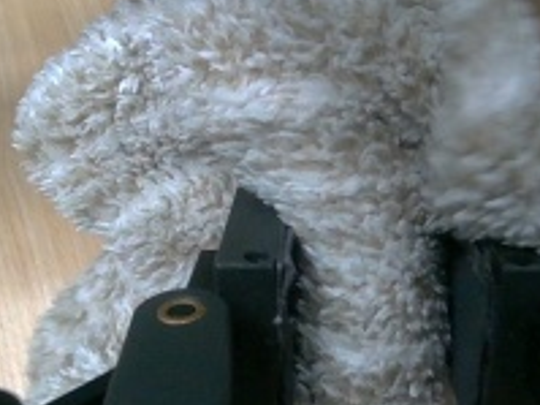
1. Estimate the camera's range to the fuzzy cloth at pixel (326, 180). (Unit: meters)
approximately 0.088 meters
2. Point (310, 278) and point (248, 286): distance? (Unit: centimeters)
approximately 1.6 centimeters
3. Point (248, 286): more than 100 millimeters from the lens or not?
no
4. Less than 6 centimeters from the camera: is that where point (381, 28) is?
no
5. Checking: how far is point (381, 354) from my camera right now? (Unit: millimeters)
approximately 85 millimeters
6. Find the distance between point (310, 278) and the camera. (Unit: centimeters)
approximately 8.8 centimeters
